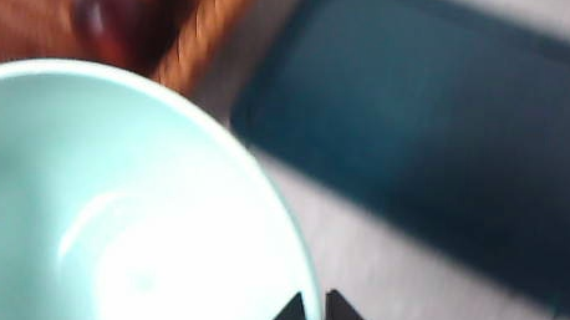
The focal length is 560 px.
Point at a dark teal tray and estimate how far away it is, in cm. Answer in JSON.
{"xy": [535, 155], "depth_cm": 33.6}
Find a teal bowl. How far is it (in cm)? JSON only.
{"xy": [103, 248], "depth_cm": 16.8}
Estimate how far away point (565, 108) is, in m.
0.340
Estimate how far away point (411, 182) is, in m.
0.349
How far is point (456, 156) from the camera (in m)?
0.347
